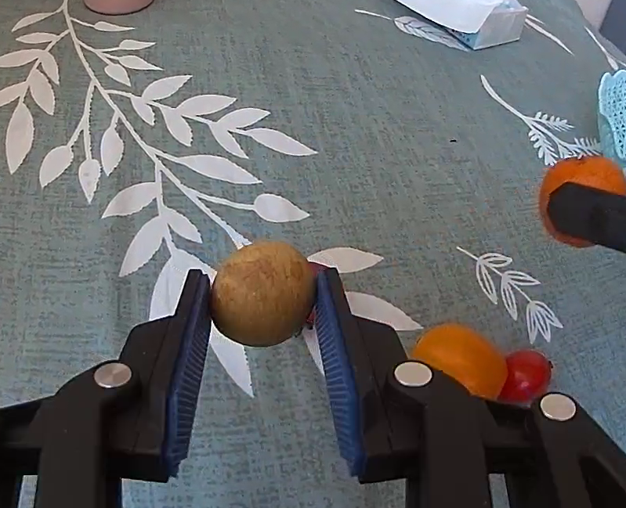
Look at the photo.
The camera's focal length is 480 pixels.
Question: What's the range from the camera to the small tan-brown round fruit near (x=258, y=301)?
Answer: Depth: 11.4 cm.

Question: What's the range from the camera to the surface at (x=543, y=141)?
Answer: Depth: 34.7 cm.

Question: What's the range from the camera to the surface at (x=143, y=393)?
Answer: Depth: 7.7 cm.

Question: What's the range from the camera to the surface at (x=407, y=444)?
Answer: Depth: 7.2 cm.

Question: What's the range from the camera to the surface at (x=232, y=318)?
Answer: Depth: 11.5 cm.

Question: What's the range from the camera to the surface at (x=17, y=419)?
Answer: Depth: 6.8 cm.

